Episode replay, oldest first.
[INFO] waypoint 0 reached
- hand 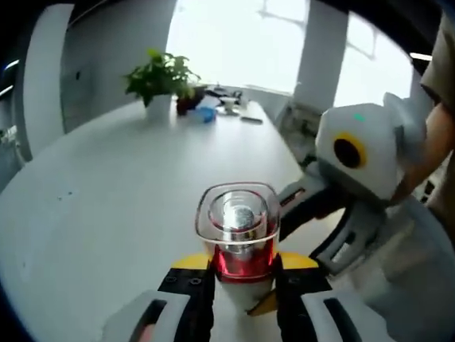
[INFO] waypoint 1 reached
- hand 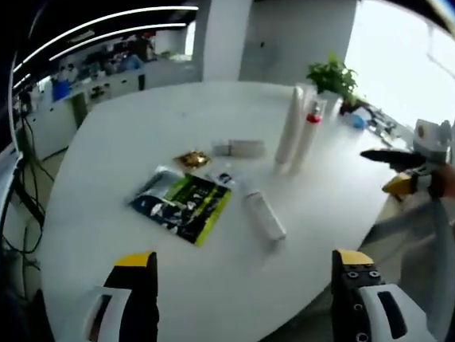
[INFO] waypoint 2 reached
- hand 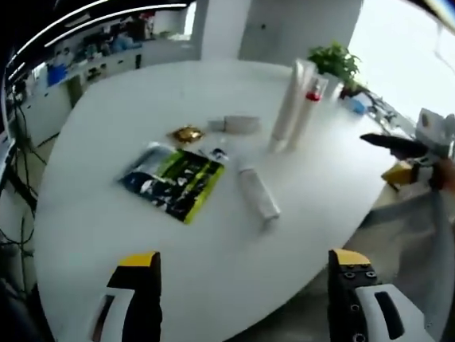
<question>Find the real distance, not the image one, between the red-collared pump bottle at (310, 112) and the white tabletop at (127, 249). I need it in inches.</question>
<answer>15 inches</answer>
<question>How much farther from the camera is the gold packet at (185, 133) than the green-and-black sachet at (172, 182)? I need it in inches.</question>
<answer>4 inches</answer>
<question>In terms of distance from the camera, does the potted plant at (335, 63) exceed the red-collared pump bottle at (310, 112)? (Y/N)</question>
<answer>Y</answer>
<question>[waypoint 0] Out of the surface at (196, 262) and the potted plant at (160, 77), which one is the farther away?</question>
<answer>The potted plant at (160, 77)</answer>
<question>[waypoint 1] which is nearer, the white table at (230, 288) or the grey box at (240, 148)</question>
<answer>The white table</answer>
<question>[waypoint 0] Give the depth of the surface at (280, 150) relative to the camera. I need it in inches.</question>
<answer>23 inches</answer>
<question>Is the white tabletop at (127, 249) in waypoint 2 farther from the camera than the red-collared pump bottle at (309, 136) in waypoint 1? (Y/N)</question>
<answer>N</answer>
